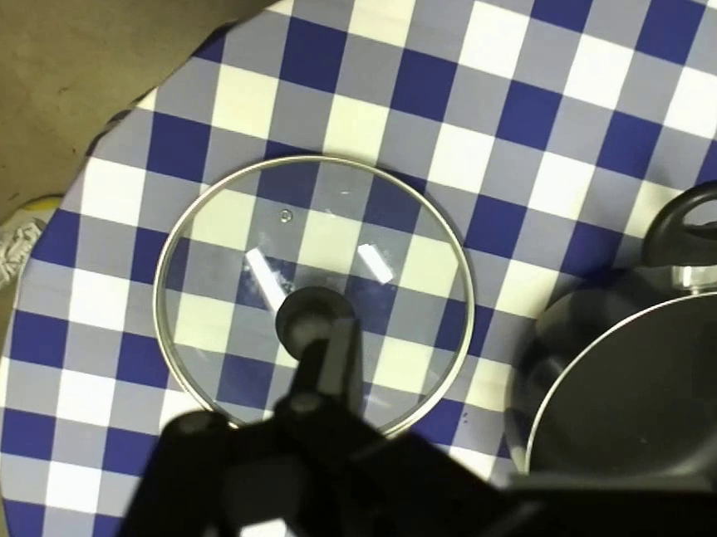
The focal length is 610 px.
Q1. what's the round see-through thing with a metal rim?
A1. a glass pot lid

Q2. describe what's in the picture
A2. A black gripper is at the knob of a clear glass lid on a blue and white checked tablecloth, with a dark pot partly in view on the right.

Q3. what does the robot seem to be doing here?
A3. handling a pot lid by its knob

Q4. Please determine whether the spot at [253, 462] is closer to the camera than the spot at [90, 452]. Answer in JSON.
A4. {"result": true}

